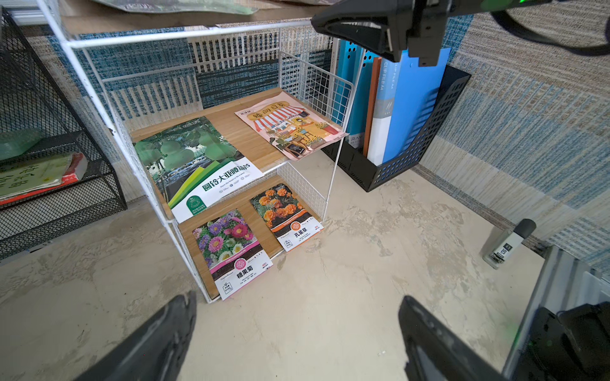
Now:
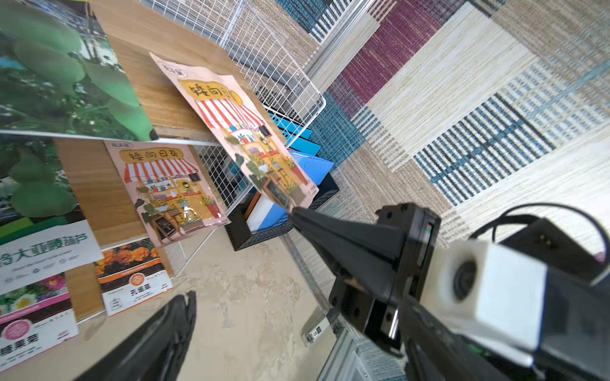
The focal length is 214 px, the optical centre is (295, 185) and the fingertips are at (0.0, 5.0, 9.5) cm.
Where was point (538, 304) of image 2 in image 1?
out of view
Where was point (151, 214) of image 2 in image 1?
[283, 144]
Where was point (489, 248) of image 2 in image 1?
out of view
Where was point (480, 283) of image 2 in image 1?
out of view
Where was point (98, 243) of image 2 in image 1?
[257, 167]
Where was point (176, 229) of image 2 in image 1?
[305, 148]
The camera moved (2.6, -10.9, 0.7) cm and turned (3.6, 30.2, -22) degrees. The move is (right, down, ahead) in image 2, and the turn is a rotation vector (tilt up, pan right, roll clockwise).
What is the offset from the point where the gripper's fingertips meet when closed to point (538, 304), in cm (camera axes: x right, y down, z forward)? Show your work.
In image 1: out of view, so can't triangulate
Depth: about 7.7 cm
Right of the camera: about 8.8 cm
Down from the camera: about 4.0 cm
From the fingertips = (right, down, depth) - fingertips = (8.8, 4.0, 7.7) - (0.0, 5.0, 9.5) = (8.8, -1.0, -1.8) cm
Between the fingers? no
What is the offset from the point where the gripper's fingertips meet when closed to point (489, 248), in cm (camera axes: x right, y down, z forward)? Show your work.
In image 1: out of view, so can't triangulate
Depth: about 8.6 cm
Right of the camera: about 7.9 cm
Down from the camera: about 2.4 cm
From the fingertips = (right, down, depth) - fingertips = (7.9, 2.4, 8.6) - (0.0, 5.0, 9.5) = (7.9, -2.6, -0.9) cm
Between the fingers? no
